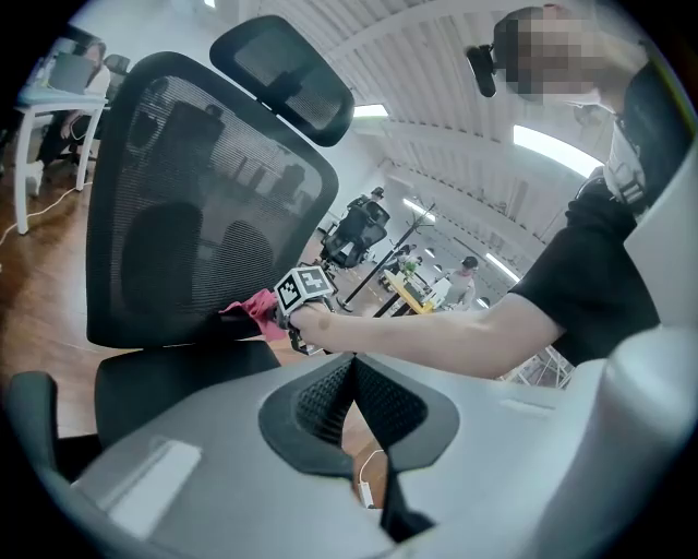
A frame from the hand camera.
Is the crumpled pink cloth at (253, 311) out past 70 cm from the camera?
Nope
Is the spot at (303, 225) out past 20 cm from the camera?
Yep
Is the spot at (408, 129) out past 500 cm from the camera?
Nope
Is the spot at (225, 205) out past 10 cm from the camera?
Yep
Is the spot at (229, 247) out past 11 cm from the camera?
Yep
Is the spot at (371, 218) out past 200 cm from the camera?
Nope
